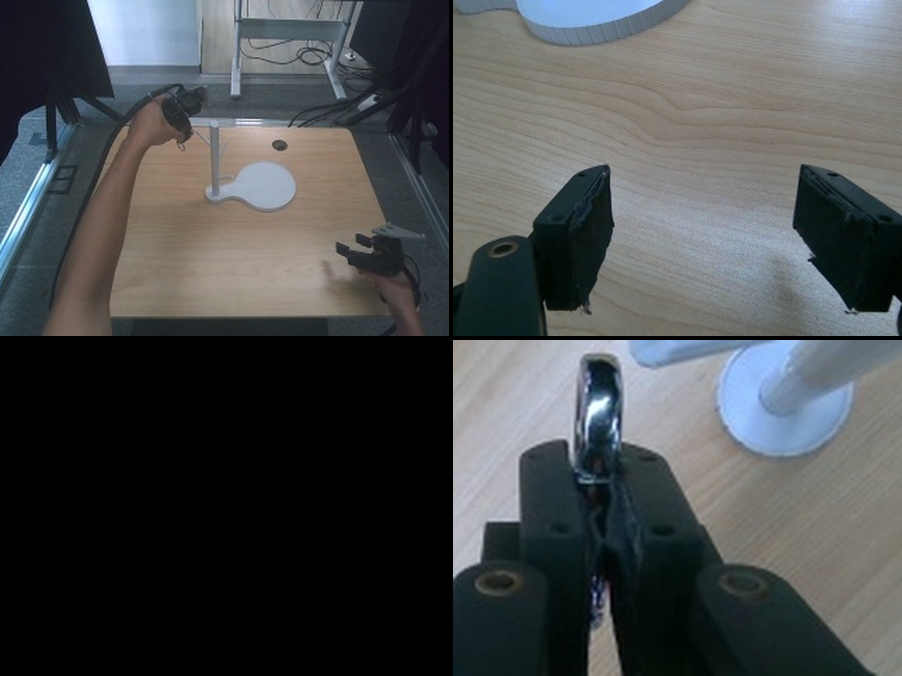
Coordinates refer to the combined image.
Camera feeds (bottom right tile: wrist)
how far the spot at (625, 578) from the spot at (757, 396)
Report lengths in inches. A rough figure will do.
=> 9 inches
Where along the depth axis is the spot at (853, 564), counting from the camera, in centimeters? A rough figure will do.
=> 31 centimeters
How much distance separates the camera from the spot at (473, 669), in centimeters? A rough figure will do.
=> 6 centimeters
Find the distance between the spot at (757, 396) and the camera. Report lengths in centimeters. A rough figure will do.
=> 29 centimeters
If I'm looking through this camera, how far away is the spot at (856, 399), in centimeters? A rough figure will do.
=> 30 centimeters
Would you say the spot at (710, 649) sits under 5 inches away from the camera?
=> yep
